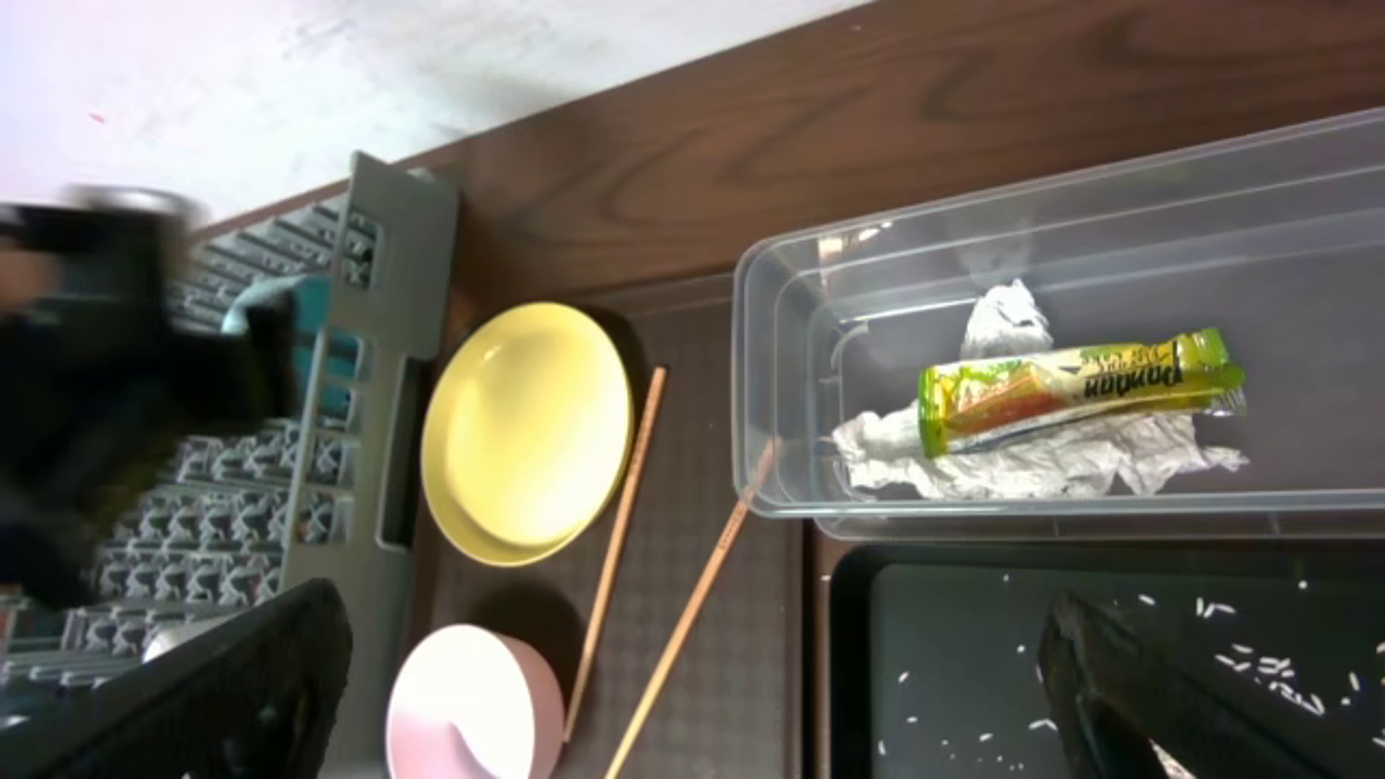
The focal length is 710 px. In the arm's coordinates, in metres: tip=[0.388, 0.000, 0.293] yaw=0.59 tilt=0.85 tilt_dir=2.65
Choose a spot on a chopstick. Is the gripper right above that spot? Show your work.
Chopstick: pixel (661, 371)
Where the gripper would land: (977, 614)
Offset right in the picture ~ -0.179 m
Offset up in the picture ~ 0.151 m
Picture right, in the arm's axes = (cos(yaw), sin(yaw)) = (cos(0.59), sin(0.59)) = (0.831, 0.556)
Picture up, in the arm's axes = (-sin(yaw), cos(yaw)) = (-0.556, 0.831)
Move = offset right * picture right + offset up * picture up = -0.179 * (0.831, 0.556) + 0.151 * (-0.556, 0.831) = (-0.233, 0.026) m
New position = tip + move = (0.388, 0.000) + (-0.233, 0.026) = (0.155, 0.026) m
Length of the move = sqrt((-0.233)**2 + 0.026**2) = 0.234 m
Lined up (within 0.02 m)? 0.234 >= 0.02, so no
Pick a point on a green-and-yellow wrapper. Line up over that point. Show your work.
Green-and-yellow wrapper: pixel (987, 399)
Where the gripper would land: (977, 614)
Offset right in the picture ~ 0.020 m
Offset up in the picture ~ 0.098 m
Picture right, in the arm's axes = (cos(yaw), sin(yaw)) = (cos(0.59), sin(0.59)) = (0.831, 0.556)
Picture up, in the arm's axes = (-sin(yaw), cos(yaw)) = (-0.556, 0.831)
Move = offset right * picture right + offset up * picture up = 0.020 * (0.831, 0.556) + 0.098 * (-0.556, 0.831) = (-0.038, 0.093) m
New position = tip + move = (0.388, 0.000) + (-0.038, 0.093) = (0.350, 0.093) m
Length of the move = sqrt((-0.038)**2 + 0.093**2) = 0.100 m
Already lined up (within 0.02 m)? 0.100 >= 0.02, so no
